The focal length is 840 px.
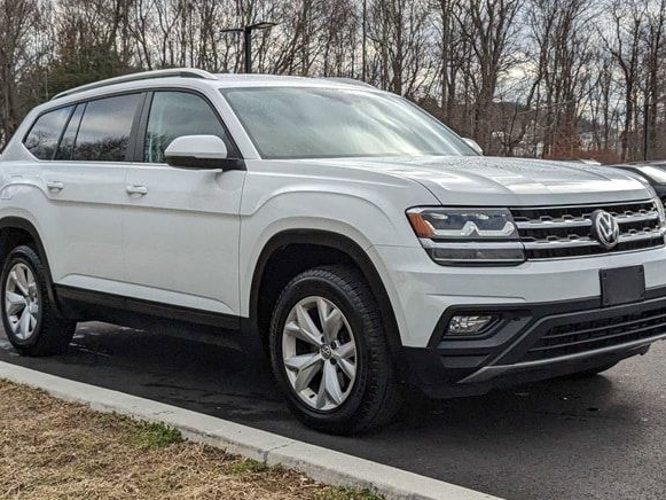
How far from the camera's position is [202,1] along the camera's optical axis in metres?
41.2

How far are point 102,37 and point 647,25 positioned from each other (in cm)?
3019

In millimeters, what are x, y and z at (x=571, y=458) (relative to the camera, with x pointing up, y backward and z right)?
(-948, -3822, 1087)

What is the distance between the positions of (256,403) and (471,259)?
1812 mm

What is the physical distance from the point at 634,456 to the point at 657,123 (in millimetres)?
47927

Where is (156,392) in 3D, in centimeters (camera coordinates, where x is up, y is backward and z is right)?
(-88, -515, -109)

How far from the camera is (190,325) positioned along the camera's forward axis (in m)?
4.82

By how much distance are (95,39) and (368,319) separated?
3960 cm

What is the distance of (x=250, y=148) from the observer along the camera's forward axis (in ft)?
15.0

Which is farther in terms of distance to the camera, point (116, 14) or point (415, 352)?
point (116, 14)

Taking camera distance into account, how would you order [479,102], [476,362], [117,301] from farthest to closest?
[479,102] > [117,301] > [476,362]

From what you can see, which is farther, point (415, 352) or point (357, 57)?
point (357, 57)

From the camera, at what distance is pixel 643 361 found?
221 inches

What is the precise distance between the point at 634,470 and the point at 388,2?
1523 inches

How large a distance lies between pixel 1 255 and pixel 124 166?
180cm

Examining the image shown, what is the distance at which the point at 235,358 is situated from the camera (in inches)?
239

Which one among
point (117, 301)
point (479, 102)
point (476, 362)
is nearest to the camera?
point (476, 362)

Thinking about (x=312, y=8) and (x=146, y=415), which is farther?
(x=312, y=8)

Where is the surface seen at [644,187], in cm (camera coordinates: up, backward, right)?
(33, -444, 166)

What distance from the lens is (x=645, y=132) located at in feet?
150

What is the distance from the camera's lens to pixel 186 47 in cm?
4099

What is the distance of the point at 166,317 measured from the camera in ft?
16.2

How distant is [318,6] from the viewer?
1610 inches
